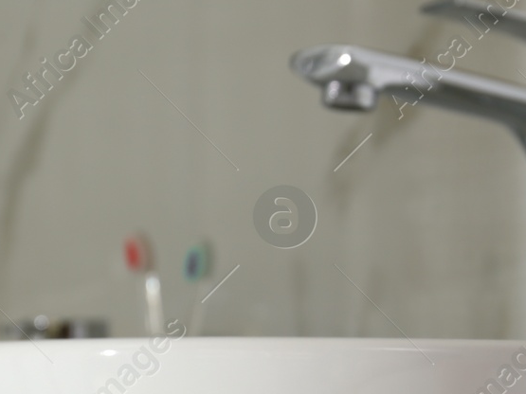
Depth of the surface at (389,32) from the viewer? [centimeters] 106.8
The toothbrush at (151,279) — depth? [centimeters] 114.1
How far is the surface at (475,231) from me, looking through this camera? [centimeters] 103.8
